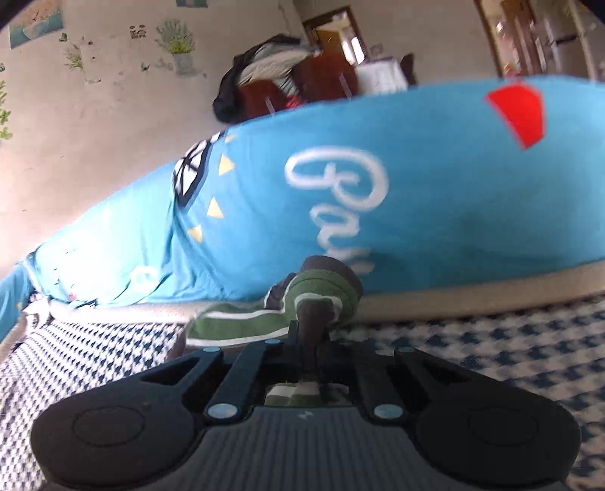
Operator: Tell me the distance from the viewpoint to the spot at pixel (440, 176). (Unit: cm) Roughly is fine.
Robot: 20 centimeters
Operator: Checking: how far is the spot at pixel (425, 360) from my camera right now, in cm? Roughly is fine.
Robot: 8 centimeters
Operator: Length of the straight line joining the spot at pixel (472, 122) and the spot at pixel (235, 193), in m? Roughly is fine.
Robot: 0.23 meters
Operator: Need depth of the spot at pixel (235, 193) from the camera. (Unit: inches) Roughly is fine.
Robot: 11 inches
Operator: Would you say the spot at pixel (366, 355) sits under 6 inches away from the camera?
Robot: Yes
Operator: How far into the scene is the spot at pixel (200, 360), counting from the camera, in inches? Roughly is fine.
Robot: 3 inches
